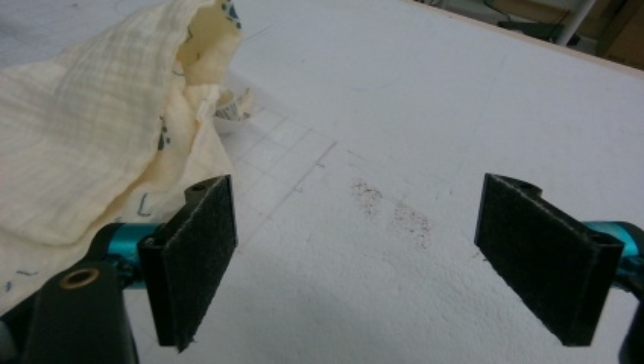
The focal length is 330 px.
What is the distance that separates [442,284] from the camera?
0.154m

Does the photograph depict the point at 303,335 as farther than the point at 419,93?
No

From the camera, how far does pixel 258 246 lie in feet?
0.519

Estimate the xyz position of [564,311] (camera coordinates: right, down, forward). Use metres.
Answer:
(0.052, 0.028, 0.071)

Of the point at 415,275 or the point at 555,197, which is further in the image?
the point at 555,197

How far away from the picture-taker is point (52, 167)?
16.8 centimetres

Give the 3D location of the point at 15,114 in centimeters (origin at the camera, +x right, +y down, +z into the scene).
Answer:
(-17.0, -3.7, 18.3)

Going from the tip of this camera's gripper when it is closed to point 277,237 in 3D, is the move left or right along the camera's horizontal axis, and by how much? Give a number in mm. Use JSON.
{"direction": "left", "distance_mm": 31}

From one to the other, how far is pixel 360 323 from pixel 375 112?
14.9 cm

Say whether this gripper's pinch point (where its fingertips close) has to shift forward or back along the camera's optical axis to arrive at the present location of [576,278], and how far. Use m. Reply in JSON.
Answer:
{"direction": "back", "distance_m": 0.045}

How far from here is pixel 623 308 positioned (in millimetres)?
154

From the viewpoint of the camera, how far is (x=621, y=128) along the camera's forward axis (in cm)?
25.3

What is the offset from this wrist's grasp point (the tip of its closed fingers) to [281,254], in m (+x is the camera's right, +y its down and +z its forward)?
(-0.028, 0.028, 0.045)

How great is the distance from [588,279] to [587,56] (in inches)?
14.75

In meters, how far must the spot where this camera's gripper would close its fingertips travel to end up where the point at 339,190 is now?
0.074

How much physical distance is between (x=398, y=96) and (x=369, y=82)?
0.026m

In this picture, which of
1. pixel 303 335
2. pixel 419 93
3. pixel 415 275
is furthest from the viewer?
pixel 419 93

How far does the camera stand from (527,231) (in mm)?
81

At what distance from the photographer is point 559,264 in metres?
0.071

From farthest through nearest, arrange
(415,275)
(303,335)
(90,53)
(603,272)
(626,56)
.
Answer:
(626,56), (90,53), (415,275), (303,335), (603,272)

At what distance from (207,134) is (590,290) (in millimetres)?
158

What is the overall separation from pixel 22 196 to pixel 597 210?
30.9cm

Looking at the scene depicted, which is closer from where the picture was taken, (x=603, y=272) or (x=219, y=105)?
(x=603, y=272)

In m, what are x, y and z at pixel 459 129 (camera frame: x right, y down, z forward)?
(0.098, -0.037, 0.233)

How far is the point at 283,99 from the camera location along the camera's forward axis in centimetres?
23.8

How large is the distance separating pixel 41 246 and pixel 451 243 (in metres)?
0.195

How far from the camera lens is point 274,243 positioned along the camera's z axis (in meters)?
0.160
